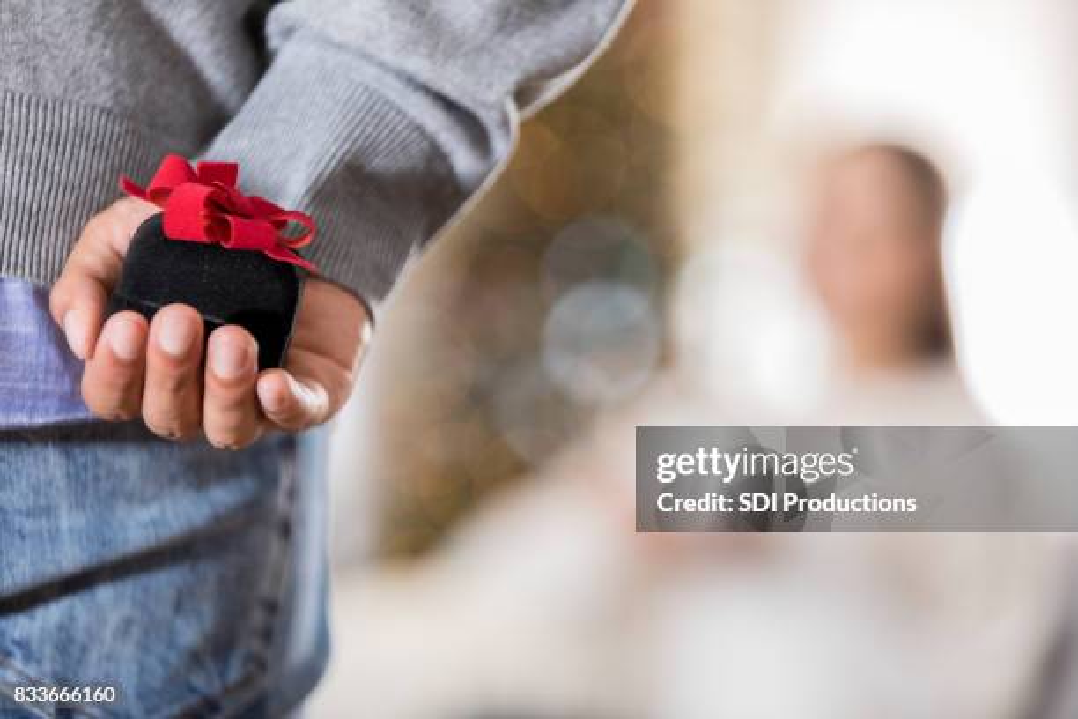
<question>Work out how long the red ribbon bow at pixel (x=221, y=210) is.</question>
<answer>I'd guess 0.063 metres.</answer>
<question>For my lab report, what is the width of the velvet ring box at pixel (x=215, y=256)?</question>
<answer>The velvet ring box at pixel (x=215, y=256): about 0.047 metres.</answer>
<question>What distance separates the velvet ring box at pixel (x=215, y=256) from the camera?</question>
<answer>I'd estimate 0.513 metres.</answer>
